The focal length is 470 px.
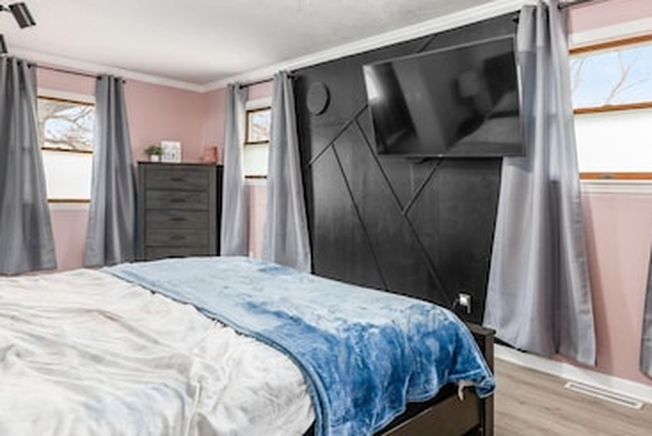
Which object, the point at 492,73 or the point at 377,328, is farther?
the point at 492,73

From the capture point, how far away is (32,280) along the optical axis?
2.55 m

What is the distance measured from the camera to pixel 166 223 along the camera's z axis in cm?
516

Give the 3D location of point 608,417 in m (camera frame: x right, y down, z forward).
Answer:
(1.50, 1.05, 2.43)

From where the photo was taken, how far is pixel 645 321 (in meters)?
2.52

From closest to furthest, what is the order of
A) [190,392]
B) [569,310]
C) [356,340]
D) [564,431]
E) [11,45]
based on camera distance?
1. [190,392]
2. [356,340]
3. [564,431]
4. [569,310]
5. [11,45]

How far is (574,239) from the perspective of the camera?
274 centimetres

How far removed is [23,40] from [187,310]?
353 centimetres

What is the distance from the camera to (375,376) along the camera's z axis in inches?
64.2

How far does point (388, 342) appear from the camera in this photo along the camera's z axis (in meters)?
1.73

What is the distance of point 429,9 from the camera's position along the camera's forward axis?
132 inches

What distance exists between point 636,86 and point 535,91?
56cm

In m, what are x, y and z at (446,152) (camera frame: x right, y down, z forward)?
(0.87, -0.47, 3.31)

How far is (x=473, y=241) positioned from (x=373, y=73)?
57.4 inches

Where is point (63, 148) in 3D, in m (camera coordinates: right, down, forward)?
(-2.67, -0.71, 5.01)

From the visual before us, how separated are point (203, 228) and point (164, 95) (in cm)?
166

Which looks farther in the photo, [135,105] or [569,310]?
[135,105]

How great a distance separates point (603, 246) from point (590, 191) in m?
0.34

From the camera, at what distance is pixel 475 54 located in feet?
9.80

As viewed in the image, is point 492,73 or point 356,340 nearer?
point 356,340

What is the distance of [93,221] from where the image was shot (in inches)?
196

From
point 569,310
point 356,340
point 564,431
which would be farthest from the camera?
point 569,310

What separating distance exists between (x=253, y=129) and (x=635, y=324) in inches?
164
